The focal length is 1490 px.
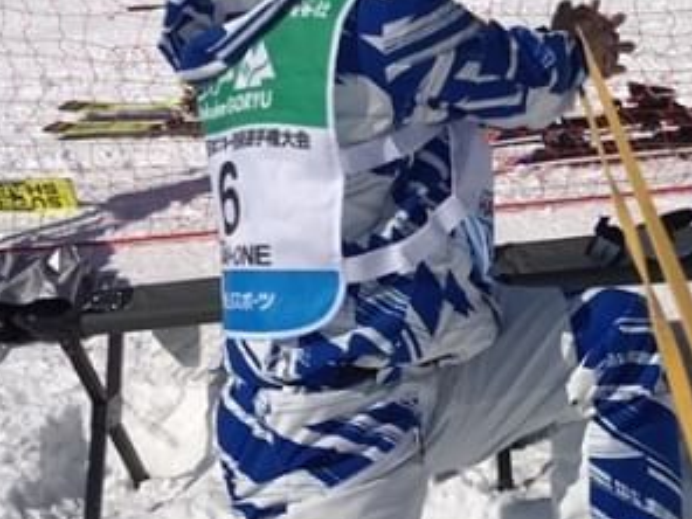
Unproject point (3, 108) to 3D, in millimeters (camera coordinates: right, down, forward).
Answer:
(-1741, -770, 7760)

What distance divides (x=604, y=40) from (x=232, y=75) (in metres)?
0.77

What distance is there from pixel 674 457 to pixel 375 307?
2.16 ft

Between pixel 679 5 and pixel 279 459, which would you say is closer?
pixel 279 459

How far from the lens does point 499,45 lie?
8.21 feet

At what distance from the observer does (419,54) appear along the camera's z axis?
2.40 m

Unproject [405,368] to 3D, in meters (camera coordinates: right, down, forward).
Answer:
(0.10, 0.19, 2.58)

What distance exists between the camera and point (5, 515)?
380 cm

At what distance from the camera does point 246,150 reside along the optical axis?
2.53 meters

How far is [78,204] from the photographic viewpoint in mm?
6283

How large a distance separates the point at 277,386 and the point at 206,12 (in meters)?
0.65

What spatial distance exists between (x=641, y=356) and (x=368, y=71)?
0.78m

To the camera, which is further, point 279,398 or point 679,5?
point 679,5

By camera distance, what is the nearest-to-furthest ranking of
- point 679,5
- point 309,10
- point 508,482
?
point 309,10 → point 508,482 → point 679,5

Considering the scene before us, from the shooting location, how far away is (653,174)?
575cm

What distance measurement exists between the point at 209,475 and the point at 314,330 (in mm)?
1517

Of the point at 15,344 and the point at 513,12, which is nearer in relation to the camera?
the point at 15,344

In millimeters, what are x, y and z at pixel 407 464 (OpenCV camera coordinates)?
(108, 355, 2579)

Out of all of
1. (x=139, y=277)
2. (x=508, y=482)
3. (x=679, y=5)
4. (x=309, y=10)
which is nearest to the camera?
(x=309, y=10)

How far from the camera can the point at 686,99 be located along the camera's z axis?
6.65 m

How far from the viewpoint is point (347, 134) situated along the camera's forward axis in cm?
243

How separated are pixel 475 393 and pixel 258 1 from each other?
0.82 meters

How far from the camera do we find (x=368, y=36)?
93.8 inches
